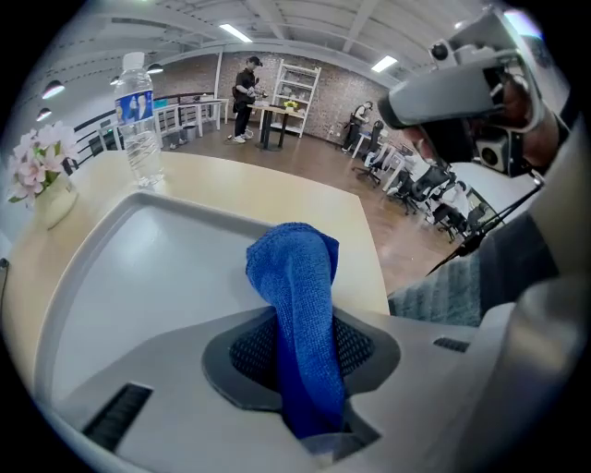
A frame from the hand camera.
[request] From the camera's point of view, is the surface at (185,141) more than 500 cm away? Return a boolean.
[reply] False
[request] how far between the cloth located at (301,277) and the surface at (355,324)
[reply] 4.3 cm
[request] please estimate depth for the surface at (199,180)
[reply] 21.8 cm
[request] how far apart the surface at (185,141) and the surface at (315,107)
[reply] 362.0 cm
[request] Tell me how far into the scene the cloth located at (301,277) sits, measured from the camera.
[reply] 9.0 cm
